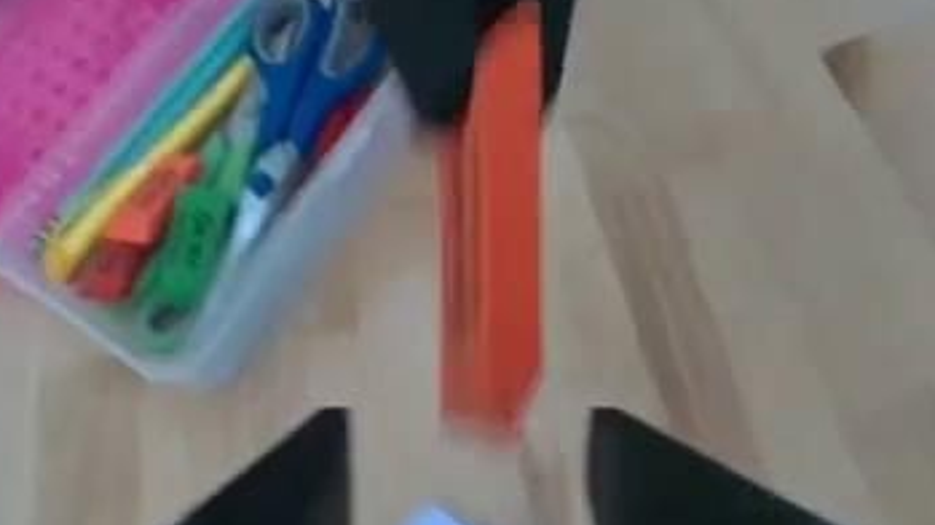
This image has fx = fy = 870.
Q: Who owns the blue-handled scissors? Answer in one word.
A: Unknown
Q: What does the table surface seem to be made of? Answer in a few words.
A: Light-coloured wood
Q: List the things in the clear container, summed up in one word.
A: Stationery
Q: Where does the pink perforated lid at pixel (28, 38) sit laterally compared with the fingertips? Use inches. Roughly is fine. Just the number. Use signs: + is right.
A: -8
